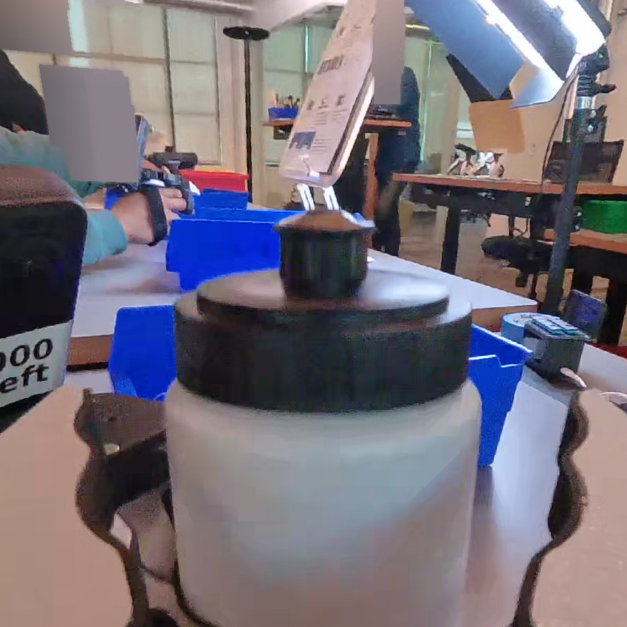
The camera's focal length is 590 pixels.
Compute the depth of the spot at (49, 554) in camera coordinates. 0.08 meters or so.
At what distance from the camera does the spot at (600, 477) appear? Roughly 0.09 meters.
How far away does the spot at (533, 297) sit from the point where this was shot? Depth: 3.39 meters.
